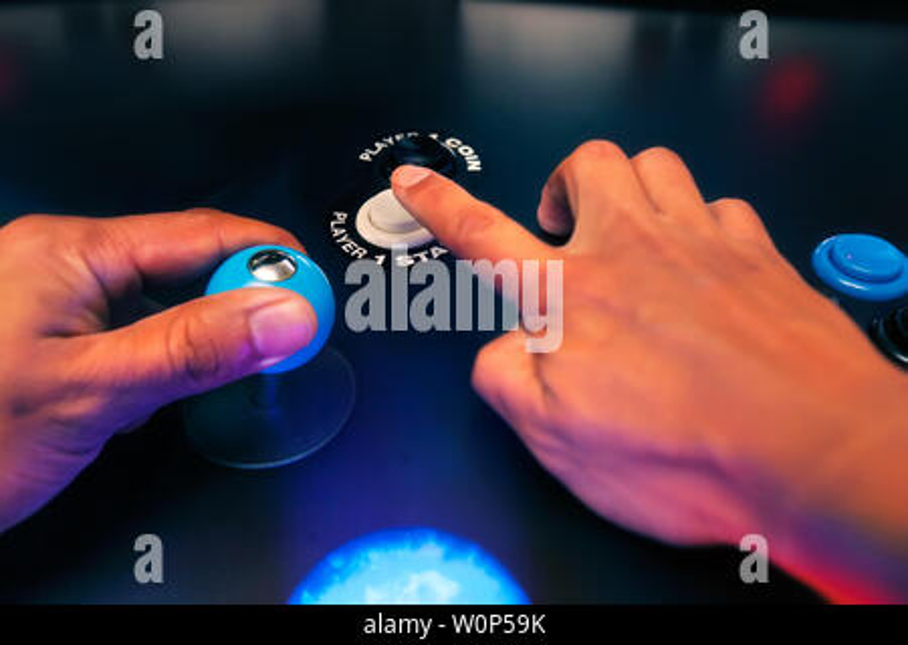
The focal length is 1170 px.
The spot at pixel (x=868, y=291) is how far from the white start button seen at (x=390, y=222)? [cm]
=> 16.8 centimetres.
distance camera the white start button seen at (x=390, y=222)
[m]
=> 0.421 metres.
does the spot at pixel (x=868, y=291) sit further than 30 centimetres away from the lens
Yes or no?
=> Yes.
